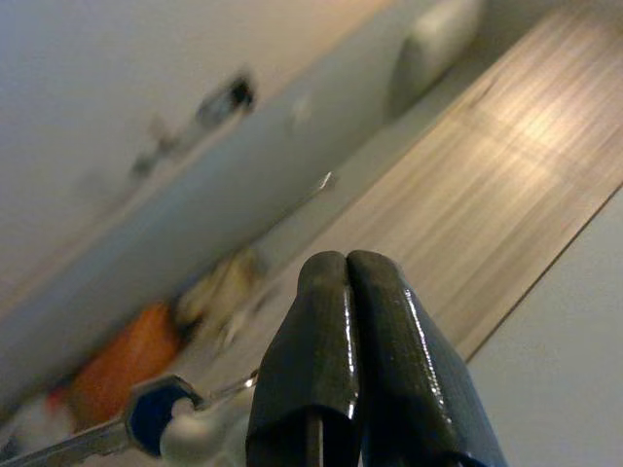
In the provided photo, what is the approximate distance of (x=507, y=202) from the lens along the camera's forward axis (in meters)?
0.90

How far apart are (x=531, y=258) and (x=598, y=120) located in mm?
373

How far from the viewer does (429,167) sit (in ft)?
3.19

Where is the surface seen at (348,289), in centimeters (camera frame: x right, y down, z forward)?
(0.6, 1.1, 7.5)

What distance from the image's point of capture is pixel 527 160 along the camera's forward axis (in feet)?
3.02

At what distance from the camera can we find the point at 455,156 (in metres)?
0.96

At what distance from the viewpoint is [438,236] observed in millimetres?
909

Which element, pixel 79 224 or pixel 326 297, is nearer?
pixel 326 297

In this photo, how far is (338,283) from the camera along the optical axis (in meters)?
0.07

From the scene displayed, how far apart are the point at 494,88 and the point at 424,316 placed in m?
1.10

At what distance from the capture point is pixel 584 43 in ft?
3.19

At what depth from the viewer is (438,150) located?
0.98 metres

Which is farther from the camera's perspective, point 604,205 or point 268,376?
point 604,205

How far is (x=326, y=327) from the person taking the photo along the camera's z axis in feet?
0.21

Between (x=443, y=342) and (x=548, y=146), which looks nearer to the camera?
(x=443, y=342)

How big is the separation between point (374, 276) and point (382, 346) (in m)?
0.02

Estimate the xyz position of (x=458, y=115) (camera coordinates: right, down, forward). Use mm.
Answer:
(364, -302, 1001)

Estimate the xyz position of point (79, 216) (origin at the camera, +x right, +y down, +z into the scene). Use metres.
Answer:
(-0.556, -0.041, 0.921)

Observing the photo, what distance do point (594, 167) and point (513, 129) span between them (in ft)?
0.63

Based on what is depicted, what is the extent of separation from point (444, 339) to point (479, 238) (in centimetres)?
89.0

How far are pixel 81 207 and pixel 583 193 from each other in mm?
1142
